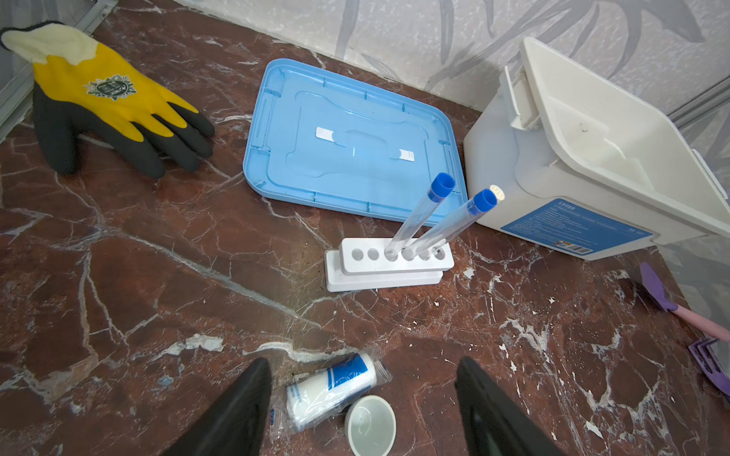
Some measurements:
Give me the fingertip distance to the small white bowl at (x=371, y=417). Measure in cm. Just the number. 17.9
Is 8.5 centimeters more than the distance from the fingertips to the test tube rack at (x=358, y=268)? no
